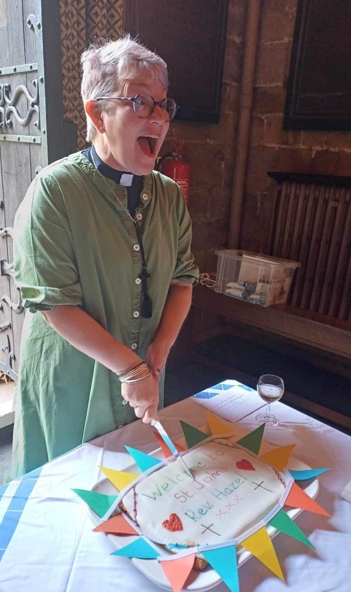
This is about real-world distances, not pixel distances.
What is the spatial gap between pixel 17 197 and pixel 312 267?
1576 mm

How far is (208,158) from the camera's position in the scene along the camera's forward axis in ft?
8.62

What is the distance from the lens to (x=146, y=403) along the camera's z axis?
951 millimetres

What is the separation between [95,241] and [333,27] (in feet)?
6.49

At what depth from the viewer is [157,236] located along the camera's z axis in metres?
1.11

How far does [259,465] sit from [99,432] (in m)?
0.39

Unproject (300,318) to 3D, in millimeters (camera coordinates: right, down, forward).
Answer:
(641, 114, 2214)

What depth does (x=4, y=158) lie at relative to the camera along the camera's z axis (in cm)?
196

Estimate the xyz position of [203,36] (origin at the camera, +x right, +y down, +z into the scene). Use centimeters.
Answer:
(15, -138, 231)

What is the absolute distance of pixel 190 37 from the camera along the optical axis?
224 cm

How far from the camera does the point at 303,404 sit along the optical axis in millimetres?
2238

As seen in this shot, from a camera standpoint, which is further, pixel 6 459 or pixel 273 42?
pixel 273 42

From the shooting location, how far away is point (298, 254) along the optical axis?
2475 mm

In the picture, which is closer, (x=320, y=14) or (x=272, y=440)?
(x=272, y=440)

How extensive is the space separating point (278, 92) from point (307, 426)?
6.84 feet

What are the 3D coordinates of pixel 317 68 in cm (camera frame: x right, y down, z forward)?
(74, -120, 229)

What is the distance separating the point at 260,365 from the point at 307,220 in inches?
34.6

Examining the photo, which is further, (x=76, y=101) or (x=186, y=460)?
(x=76, y=101)

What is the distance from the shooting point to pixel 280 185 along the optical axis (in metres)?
2.48

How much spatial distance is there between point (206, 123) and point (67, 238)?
1.88 metres

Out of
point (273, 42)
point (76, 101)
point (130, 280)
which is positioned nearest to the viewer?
point (130, 280)

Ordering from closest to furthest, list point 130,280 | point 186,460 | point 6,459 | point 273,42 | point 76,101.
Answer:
1. point 186,460
2. point 130,280
3. point 76,101
4. point 6,459
5. point 273,42

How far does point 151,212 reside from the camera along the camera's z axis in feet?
3.65
